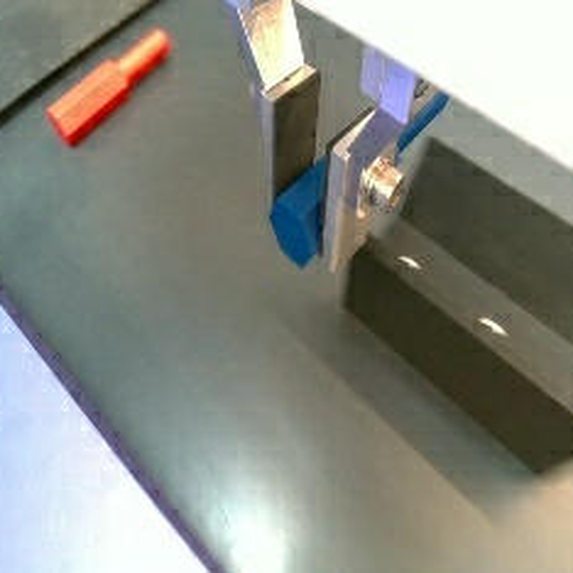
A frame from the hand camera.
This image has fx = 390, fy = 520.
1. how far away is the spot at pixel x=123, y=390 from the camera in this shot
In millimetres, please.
The z-distance from the camera to the spot at pixel x=123, y=390 is 205 millimetres.
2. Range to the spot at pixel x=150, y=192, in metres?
Relative to the camera, the spot at pixel x=150, y=192 sits at a depth of 0.262 metres.
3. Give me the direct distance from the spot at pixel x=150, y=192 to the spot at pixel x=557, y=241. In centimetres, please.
The distance of the spot at pixel x=150, y=192 from the spot at pixel x=557, y=241 is about 24.5 centimetres.
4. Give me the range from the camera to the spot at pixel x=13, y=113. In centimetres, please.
From the viewpoint of this photo, the spot at pixel x=13, y=113 is 30.0 centimetres away.
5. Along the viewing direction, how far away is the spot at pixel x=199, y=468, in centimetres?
Relative to the camera, the spot at pixel x=199, y=468 sits at a depth of 18.8 centimetres.
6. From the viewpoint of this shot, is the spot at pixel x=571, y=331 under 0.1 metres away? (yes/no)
No
